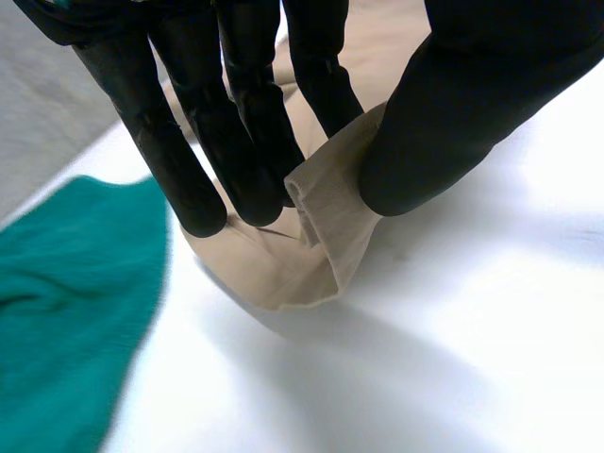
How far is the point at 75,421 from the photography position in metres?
0.232

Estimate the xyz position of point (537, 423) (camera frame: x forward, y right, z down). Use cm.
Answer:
(17.3, 11.1, 9.1)

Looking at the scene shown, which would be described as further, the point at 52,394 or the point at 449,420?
the point at 52,394

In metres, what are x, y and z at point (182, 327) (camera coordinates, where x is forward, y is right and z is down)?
(0.264, -0.086, 0.070)

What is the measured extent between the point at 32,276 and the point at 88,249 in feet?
0.170

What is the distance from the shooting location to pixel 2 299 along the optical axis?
0.989 feet

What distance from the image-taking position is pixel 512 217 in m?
0.249

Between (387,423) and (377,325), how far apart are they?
5.5cm

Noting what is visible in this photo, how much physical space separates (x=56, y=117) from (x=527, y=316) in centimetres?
75.6

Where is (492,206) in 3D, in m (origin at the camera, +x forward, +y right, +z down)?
(0.258, 0.133, -0.016)

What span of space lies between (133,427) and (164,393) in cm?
2.5

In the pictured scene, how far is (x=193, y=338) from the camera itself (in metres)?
0.256

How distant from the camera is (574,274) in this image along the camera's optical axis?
21.4 cm

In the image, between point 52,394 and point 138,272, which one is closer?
point 52,394

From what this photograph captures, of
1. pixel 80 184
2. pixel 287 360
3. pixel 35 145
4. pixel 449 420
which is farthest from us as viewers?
pixel 35 145

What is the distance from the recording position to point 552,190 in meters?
0.255

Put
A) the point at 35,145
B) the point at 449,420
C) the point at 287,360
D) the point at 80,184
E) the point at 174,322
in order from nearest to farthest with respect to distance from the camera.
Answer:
the point at 449,420 < the point at 287,360 < the point at 174,322 < the point at 80,184 < the point at 35,145

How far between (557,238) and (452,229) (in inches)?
2.44

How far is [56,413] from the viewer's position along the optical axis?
0.237 metres

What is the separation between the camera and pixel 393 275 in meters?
0.244

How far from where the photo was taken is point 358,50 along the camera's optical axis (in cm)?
44.2

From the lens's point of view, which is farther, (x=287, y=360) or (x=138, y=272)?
(x=138, y=272)

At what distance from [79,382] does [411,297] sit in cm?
23.0
